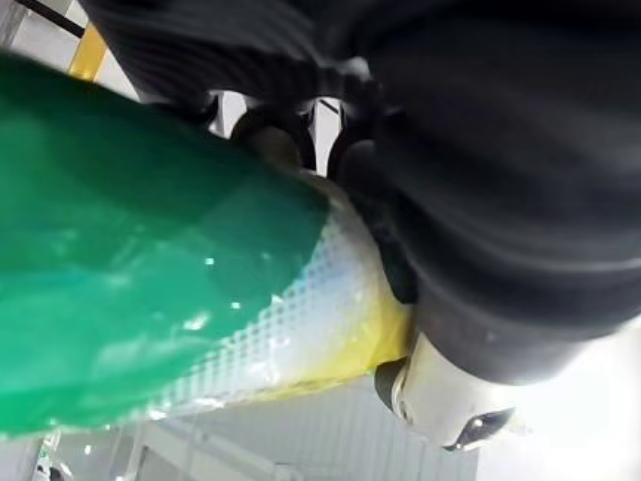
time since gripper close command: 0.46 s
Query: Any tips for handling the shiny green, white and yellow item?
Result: Grip it gently but securely, since the glossy surface could slip and squeezing too hard might crush it.
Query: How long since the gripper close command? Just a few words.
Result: 0.46 s
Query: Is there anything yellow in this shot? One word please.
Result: Yes
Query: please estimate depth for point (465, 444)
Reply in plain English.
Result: Close to 0.109m.
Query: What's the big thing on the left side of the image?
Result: It's a shiny plastic-looking package that's mostly green, with white and yellow toward one end.
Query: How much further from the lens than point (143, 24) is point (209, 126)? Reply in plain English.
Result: Roughly 0.034m.
